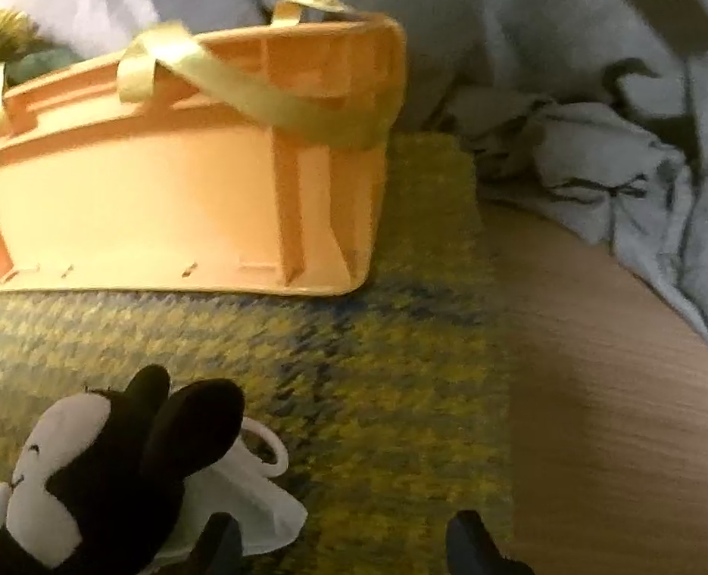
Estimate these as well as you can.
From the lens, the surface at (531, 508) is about 15 cm away.
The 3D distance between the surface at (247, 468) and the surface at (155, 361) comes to 10 cm.
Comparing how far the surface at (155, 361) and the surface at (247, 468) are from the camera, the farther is the surface at (155, 361).
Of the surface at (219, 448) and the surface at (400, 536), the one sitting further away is the surface at (400, 536).
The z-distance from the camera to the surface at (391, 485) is 16 cm.
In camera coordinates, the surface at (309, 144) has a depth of 20 cm.
